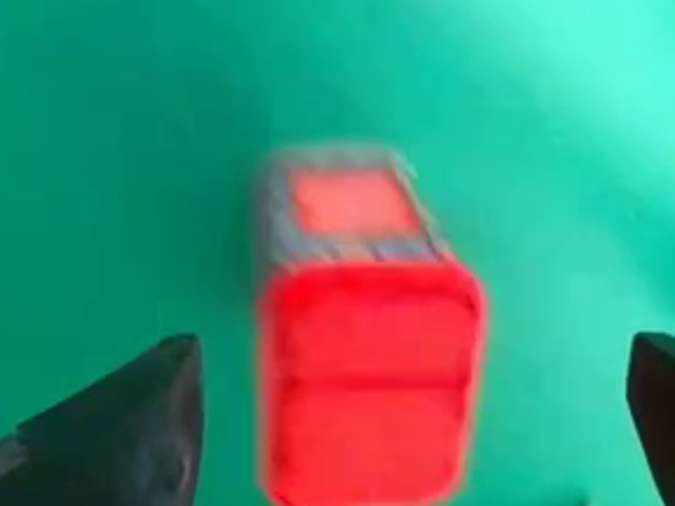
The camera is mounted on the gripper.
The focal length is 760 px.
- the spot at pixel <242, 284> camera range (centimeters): 24.3
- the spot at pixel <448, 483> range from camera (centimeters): 17.1
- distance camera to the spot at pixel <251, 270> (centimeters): 24.1
